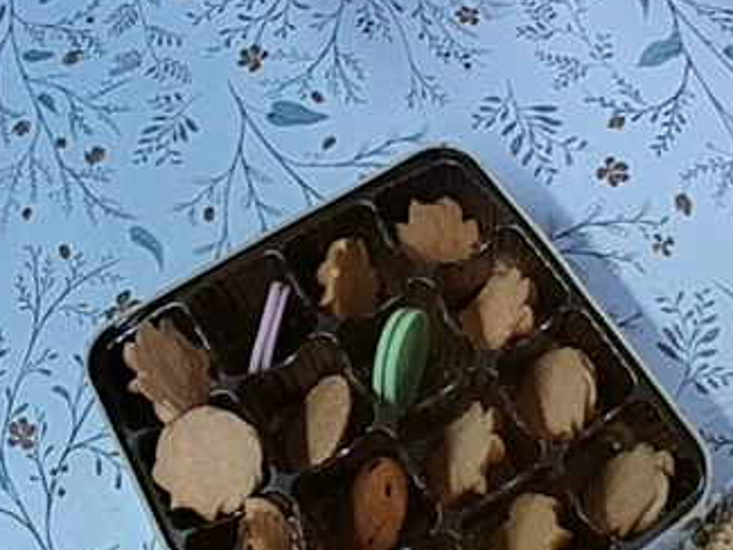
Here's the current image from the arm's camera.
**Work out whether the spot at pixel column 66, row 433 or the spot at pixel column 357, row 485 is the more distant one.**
The spot at pixel column 66, row 433

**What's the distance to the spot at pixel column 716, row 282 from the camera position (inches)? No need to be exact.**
Approximately 13 in

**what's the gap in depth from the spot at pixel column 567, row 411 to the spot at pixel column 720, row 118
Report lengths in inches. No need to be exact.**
Approximately 4 in

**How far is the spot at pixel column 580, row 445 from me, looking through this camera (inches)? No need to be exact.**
Approximately 11 in

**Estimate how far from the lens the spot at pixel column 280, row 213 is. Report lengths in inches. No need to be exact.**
Approximately 15 in

